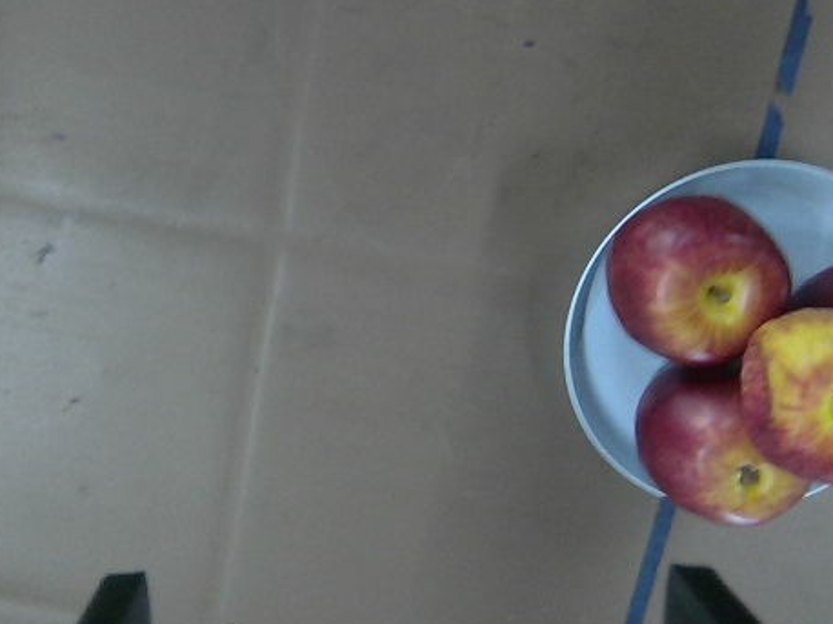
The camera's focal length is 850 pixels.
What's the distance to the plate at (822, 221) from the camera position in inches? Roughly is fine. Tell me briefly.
Estimated at 17 inches.
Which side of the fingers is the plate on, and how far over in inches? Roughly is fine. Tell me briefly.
Should be 9 inches to the right.
